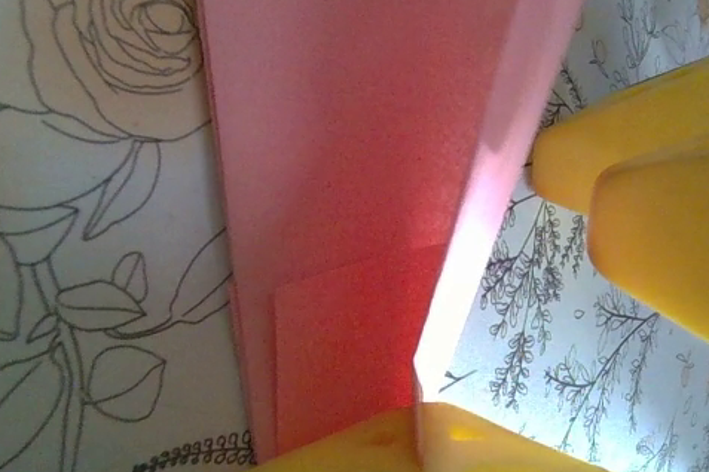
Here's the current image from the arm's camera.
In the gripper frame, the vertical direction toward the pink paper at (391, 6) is up.
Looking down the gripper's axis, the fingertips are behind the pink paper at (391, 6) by 4 centimeters.
